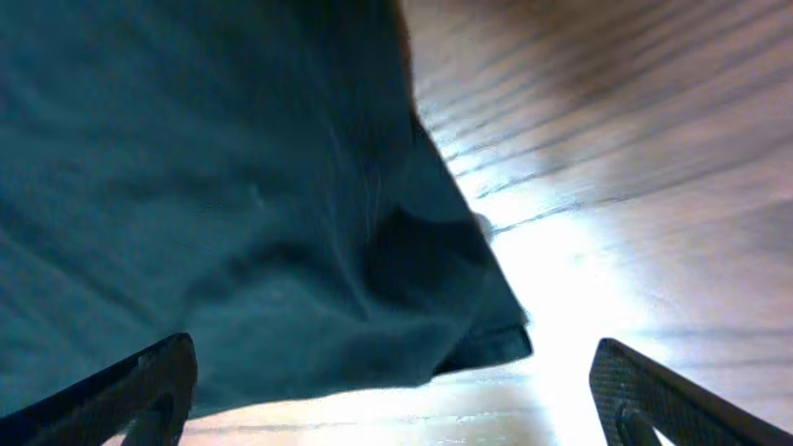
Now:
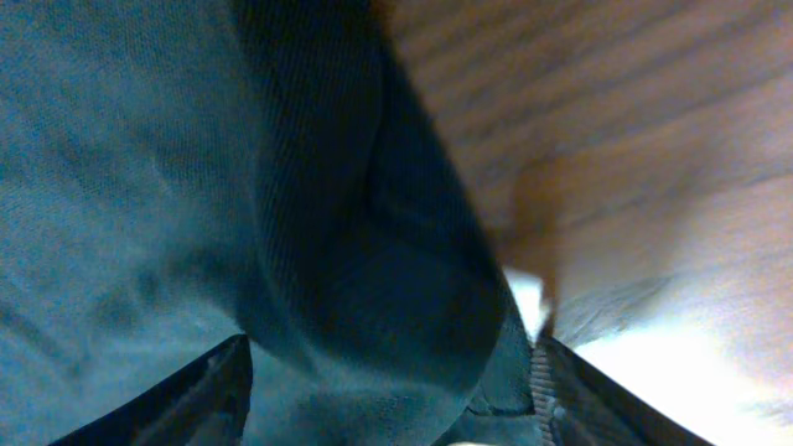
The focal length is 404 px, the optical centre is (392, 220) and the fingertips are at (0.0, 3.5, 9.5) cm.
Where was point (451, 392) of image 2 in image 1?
[456, 323]
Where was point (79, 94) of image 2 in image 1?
[199, 145]
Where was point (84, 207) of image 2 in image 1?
[192, 215]
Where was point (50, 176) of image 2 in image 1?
[170, 195]
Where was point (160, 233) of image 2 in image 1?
[249, 234]
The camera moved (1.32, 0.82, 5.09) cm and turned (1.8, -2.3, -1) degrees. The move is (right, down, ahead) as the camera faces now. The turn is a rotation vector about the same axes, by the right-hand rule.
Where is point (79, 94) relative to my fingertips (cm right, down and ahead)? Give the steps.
Match in image 1: (199, 145)
Lens distortion: small
Without the rotation = (199, 145) rotated by (-1.8, 2.3, 1) degrees = (221, 156)
Disparity in x = 221 - 79 = 142 px
Pixels from centre = 221 - 392 = -171 px
Depth = (focal length · move right - pixels from centre · move ahead) / disparity = (404 · 1.32 - (-171) · 5.09) / 142 = (533.28 - (-870.39)) / 142 = 1403.67 / 142 = 9.9 cm
Right of the camera ≈ -7.8 cm
Down from the camera ≈ -3.1 cm
From the fingertips = (right, down, depth) - fingertips = (-7.8, -3.1, 9.9) - (0.0, 3.5, 9.5) = (-7.8, -6.6, 0.4) cm
Between the fingers? no
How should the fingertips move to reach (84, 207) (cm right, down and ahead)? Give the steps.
Match in image 1: (192, 215)
Lens distortion: small
Without the rotation = (192, 215) rotated by (-1.8, 2.3, 1) degrees = (212, 224)
Disparity in x = 212 - 84 = 128 px
Pixels from centre = 212 - 392 = -180 px
Depth = (focal length · move right - pixels from centre · move ahead) / disparity = (404 · 1.32 - (-180) · 5.09) / 128 = (533.28 - (-916.2)) / 128 = 1449.48 / 128 = 11.3 cm
Right of the camera = (x - centre x) · depth / focal length = (84 - 392) · 11.3 / 404 = -8.6 cm
Down from the camera = (y - centre y) · depth / focal length = (207 - 220) · 11.3 / 404 = -0.4 cm
From the fingertips = (right, down, depth) - fingertips = (-8.6, -0.4, 11.3) - (0.0, 3.5, 9.5) = (-8.6, -3.9, 1.8) cm
Between the fingers? no
